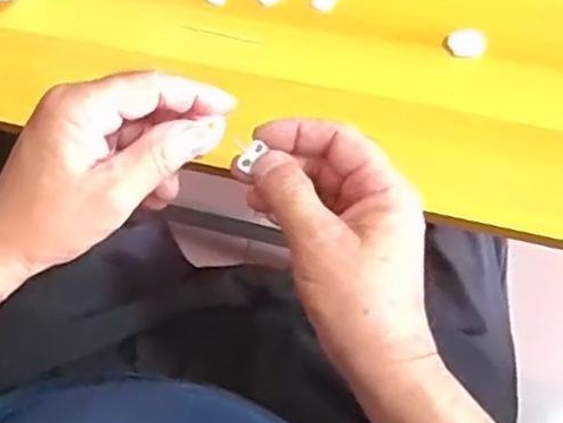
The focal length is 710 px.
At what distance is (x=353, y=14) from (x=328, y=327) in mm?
255

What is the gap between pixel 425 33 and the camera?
1.640ft

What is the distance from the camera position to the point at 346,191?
37.0 cm

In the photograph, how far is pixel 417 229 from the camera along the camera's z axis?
1.184 ft

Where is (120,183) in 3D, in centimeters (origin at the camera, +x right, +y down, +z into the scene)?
(-7.6, -1.3, 32.7)

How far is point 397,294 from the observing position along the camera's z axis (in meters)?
0.337

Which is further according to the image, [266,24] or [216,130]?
[266,24]

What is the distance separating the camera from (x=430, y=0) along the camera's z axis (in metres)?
0.507

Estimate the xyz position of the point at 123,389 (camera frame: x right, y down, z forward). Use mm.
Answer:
(-87, 98, 391)

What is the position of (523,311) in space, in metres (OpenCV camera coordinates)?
(0.396, 0.162, 1.273)

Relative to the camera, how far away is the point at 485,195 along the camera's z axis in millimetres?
472

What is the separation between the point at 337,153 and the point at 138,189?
0.102 m

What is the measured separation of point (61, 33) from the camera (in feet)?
1.632

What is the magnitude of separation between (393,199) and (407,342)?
6.7cm

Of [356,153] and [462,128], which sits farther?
[462,128]

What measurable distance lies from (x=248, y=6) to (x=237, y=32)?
2.2cm

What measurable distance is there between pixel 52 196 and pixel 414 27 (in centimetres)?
29.5

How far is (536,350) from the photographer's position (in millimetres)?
1244

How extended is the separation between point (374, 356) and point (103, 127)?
0.164 m

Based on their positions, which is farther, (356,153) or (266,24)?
(266,24)

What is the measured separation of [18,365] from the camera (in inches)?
17.87
